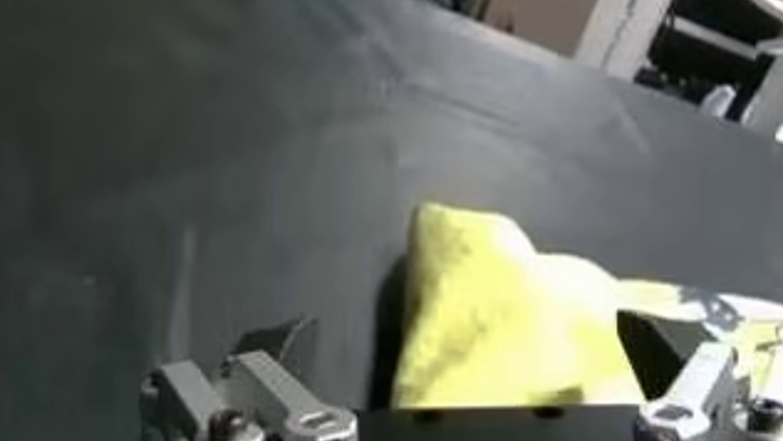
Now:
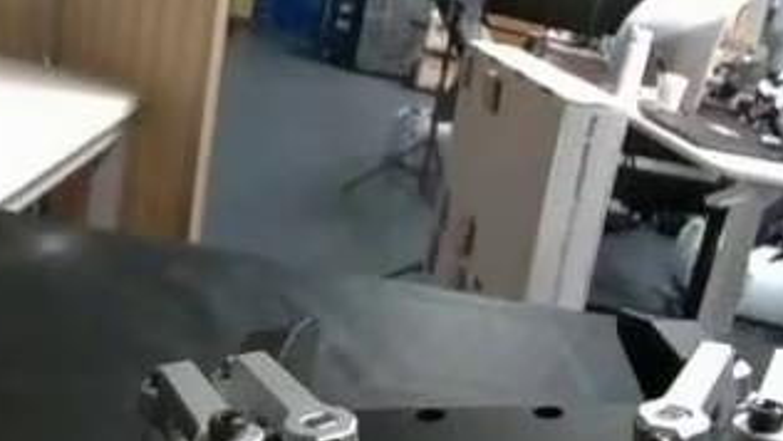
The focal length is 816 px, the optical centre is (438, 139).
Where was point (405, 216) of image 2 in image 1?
hidden
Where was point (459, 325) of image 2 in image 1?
[511, 62]
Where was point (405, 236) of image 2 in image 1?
hidden
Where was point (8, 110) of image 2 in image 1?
out of view
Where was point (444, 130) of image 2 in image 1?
out of view
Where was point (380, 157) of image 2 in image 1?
out of view
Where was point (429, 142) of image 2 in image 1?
out of view
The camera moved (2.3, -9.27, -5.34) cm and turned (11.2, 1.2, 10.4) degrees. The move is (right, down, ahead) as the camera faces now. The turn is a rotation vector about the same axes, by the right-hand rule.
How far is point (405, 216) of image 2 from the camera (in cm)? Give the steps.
In image 1: hidden, so can't triangulate
Depth ~ 338.1 cm
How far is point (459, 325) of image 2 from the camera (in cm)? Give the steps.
In image 1: (511, 62)
Lens distortion: small
Corrected for the turn = (511, 62) rotated by (-11.2, -1.2, -10.4) degrees = (493, 211)
Parallax in y = 211 - 325 = -114 px
Pixels from centre = 211 - 139 = 72 px
Depth = (focal length * move down - pixels from centre * move ahead) / parallax = (816 * (-9.27) - 72 * (-5.34)) / (-114) = (-7564.32 - (-384.48)) / (-114) = -7179.84 / (-114) = 63.0 cm
